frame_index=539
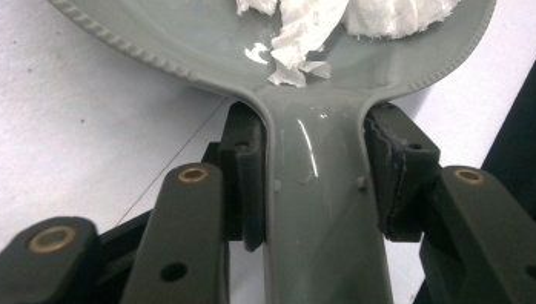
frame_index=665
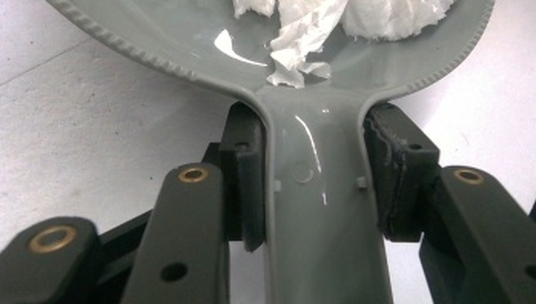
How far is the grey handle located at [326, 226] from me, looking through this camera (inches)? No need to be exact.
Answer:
3 in.
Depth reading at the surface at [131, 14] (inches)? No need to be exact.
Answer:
4 in.
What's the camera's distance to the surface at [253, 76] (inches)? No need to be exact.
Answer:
4 in.
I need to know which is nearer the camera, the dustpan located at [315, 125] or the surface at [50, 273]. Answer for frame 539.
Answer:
The surface at [50, 273].
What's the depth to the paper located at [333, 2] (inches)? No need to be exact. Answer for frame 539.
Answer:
5 in.
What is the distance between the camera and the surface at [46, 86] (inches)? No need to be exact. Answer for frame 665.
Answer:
5 in.
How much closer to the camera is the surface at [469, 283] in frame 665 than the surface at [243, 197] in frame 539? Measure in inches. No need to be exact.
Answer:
1 in.
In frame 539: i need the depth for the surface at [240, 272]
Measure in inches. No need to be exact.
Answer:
4 in.
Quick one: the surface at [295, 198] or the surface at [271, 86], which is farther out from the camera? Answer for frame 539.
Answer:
The surface at [271, 86].
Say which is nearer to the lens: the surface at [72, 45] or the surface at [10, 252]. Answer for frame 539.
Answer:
The surface at [10, 252].
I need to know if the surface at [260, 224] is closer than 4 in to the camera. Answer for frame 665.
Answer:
Yes.
